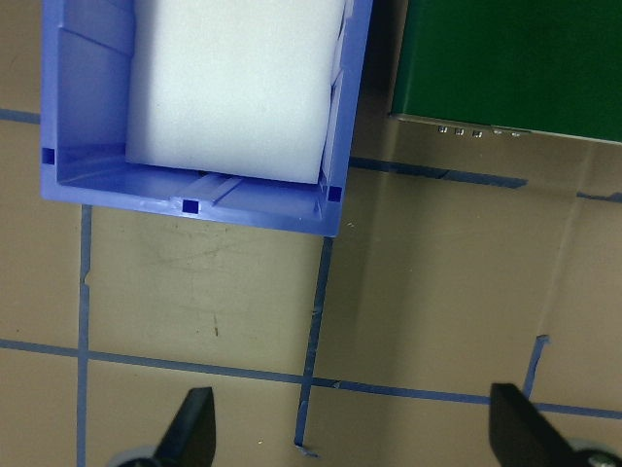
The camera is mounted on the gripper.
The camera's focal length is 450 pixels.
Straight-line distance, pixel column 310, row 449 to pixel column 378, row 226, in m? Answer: 0.267 m
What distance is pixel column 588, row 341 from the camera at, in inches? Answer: 18.6 in
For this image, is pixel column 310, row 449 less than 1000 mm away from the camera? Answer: yes
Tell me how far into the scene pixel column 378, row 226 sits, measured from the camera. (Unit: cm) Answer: 44.5 cm
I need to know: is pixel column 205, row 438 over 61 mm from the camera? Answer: yes
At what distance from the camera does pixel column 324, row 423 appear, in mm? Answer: 499 mm
